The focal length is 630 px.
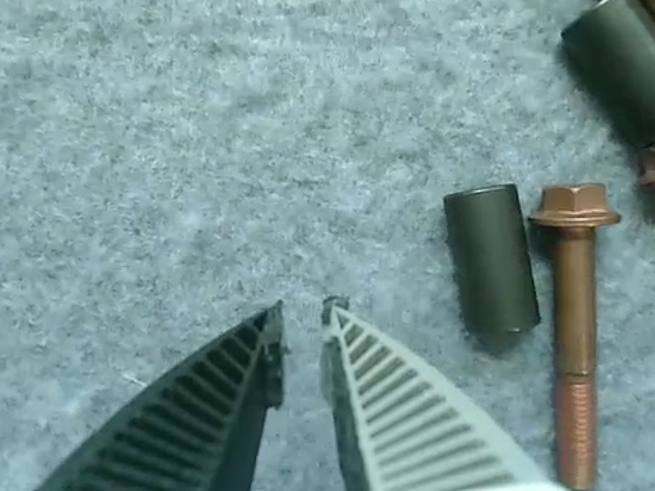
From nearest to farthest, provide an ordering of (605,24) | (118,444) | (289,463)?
(118,444)
(605,24)
(289,463)

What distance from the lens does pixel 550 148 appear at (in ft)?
0.528

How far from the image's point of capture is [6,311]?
0.552ft

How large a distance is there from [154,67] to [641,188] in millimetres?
128

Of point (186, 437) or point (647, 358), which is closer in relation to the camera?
point (186, 437)

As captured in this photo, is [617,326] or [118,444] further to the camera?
[617,326]

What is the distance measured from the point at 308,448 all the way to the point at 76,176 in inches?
3.71

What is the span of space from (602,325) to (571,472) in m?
0.037

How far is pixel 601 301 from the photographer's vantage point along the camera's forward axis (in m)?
0.161

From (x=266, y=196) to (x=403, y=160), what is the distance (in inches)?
1.45

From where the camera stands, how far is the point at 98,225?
0.166 meters

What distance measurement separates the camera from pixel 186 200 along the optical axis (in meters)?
0.165

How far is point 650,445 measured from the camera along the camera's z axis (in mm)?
161

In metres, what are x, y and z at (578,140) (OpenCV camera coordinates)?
(0.063, -0.026, 0.161)

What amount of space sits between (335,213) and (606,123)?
72 mm

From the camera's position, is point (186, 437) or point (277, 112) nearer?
point (186, 437)

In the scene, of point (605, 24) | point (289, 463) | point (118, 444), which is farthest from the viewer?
point (289, 463)

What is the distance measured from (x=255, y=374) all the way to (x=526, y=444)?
0.083 metres

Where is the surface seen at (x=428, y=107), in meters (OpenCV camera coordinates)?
(0.026, -0.036, 0.162)

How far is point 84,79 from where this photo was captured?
0.545ft

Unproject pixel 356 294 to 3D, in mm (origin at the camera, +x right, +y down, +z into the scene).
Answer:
(7, 13, 164)

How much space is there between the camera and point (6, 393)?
169 mm

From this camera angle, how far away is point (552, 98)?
0.161 meters
